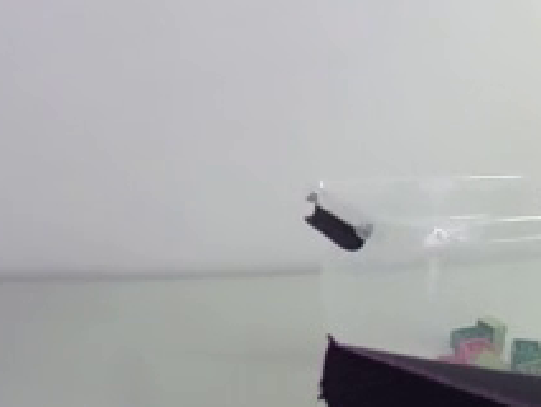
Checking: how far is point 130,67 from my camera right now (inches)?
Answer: 29.0 inches
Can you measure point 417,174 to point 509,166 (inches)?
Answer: 6.8 inches
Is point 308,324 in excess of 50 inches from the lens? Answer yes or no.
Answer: No
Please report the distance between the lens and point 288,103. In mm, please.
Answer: 792 millimeters
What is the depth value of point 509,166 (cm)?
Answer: 88.8 centimeters
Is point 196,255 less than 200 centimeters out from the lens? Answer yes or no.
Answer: Yes
